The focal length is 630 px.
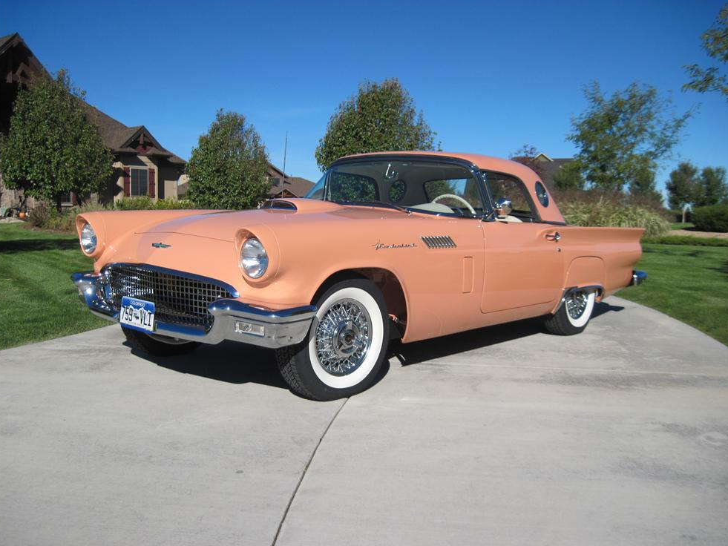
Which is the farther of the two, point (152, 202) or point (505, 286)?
point (152, 202)

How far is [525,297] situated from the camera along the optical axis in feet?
16.0

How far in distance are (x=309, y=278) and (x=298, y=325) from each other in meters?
0.27

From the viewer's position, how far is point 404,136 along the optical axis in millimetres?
14619

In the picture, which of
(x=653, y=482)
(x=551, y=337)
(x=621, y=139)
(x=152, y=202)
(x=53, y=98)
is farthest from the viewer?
(x=152, y=202)

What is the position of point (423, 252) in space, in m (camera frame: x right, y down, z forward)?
(0.37, -0.13, 3.93)

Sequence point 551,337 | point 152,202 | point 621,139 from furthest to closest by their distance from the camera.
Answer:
point 152,202
point 621,139
point 551,337

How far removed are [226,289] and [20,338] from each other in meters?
2.80

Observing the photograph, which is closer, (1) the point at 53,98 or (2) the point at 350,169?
(2) the point at 350,169

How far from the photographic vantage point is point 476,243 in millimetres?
4345

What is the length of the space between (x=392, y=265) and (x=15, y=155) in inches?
619

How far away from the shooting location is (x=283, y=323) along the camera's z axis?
124 inches

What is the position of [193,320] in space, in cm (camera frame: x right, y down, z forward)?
(-95, 26, 351)

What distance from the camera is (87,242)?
14.1 feet

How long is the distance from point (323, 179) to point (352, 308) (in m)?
1.82

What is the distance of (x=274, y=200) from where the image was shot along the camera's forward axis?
4.58 m

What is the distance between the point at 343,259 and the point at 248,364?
1410mm

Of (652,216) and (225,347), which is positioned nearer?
(225,347)

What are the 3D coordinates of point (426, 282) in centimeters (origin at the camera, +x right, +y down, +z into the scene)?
(39, 6, 394)

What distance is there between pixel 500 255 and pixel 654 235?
1949cm

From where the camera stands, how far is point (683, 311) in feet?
23.8

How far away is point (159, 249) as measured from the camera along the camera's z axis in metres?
3.72

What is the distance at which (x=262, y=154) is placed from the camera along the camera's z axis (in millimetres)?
29445
